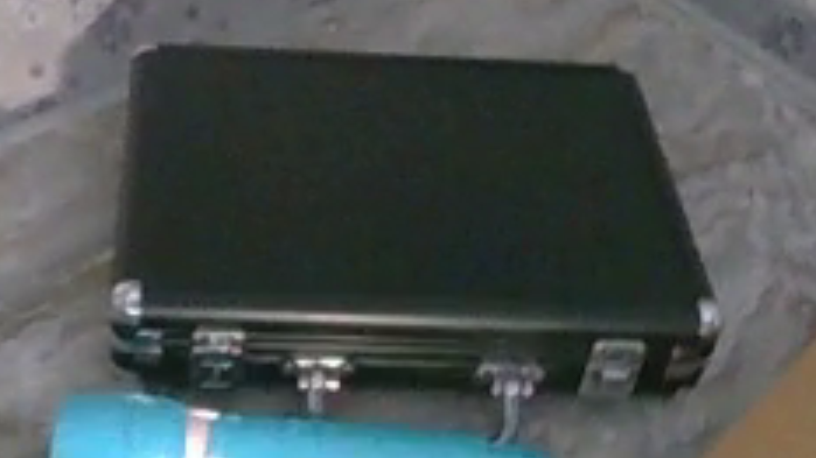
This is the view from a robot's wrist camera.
| the black case at [376, 218] to the blue tube at [120, 442] straight line (mm) | 174 |
| range to the black case at [376, 218] (mm) | 701 |
| object length the black case at [376, 218] (mm) | 293 |
| camera depth of the blue tube at [120, 442] (mm) | 615 |
